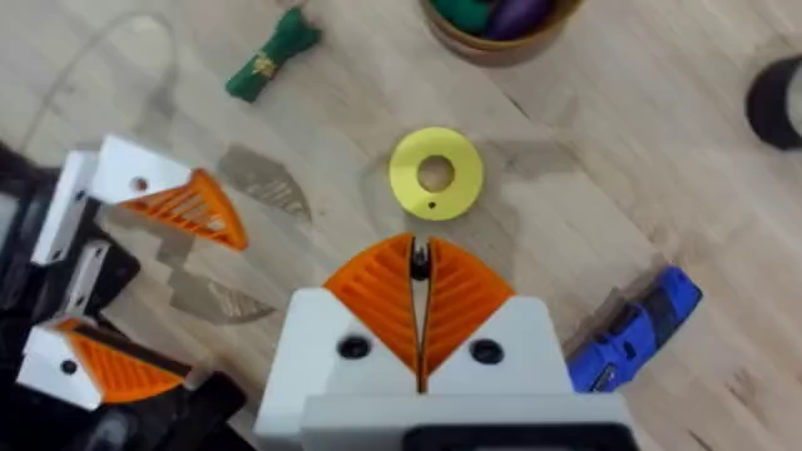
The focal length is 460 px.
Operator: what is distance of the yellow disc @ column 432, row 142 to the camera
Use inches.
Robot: Around 16.9 inches.
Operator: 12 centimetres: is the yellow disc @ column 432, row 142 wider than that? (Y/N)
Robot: N
